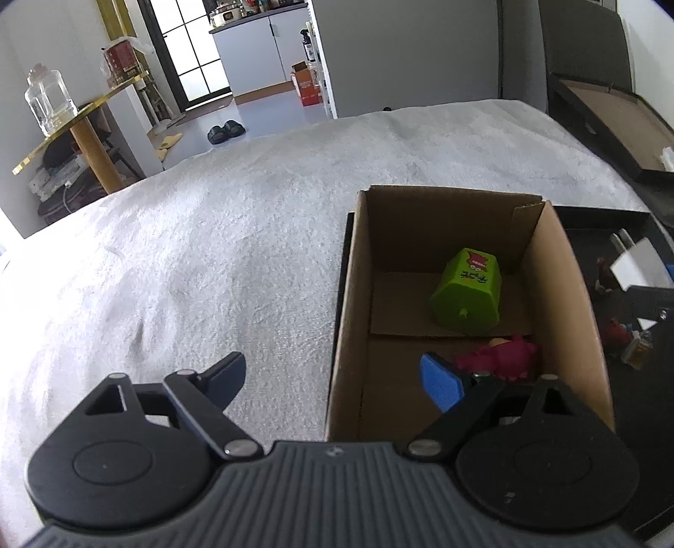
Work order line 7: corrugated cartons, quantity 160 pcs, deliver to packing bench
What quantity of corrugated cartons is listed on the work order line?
160 pcs
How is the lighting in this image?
The scene is lit well enough to see clearly, with bright light at the window in the back.
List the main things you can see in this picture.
Cardboard box, toys, gripper, fuzzy white cover, black trays, small table, clear bottle, slippers
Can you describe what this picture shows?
A black gripper is held over an open box with a few colourful objects inside, on a pale fuzzy surface in a room with a doorway behind.
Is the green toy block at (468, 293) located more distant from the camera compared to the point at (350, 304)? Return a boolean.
true
